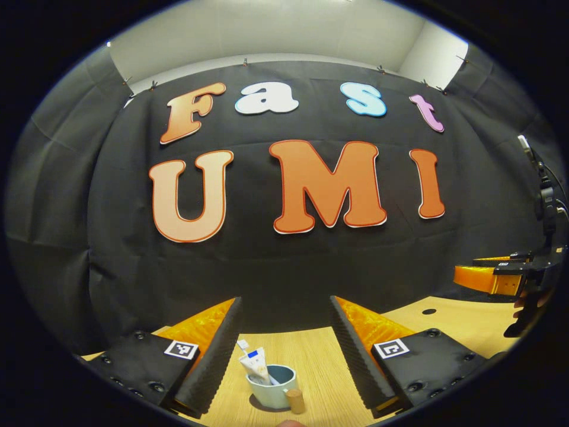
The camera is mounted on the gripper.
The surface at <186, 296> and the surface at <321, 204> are 548 millimeters apart.
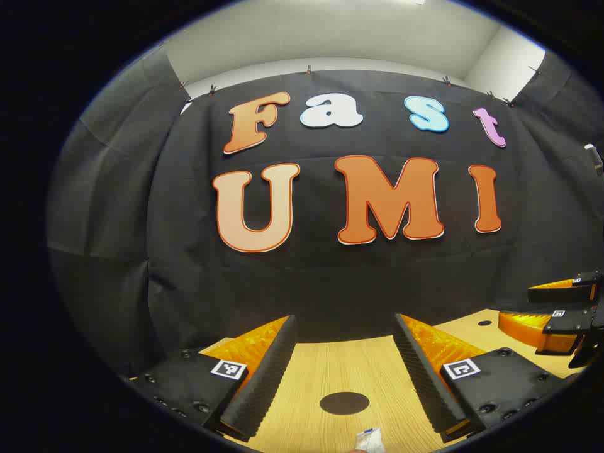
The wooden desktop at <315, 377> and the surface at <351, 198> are 544 millimeters apart.
